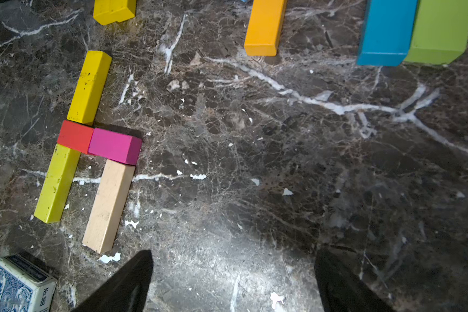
Left or right of the claw is the green block seen at [445, 6]?
right
Left or right of the claw is the yellow-green bar seen at [57, 182]?
left
Left or right of the claw is the tan bar seen at [118, 173]?
left
Left or right of the claw is the pink bar seen at [114, 146]?
left
what's the forward distance to the pink bar seen at [114, 146] from the fingertips along the gripper's axis
In centimetres, please.
12.1 centimetres
Vertical offset of the green block seen at [445, 6] w.r.t. gripper axis, end-effector frame. In centimetres, please.
up: 11.8 centimetres
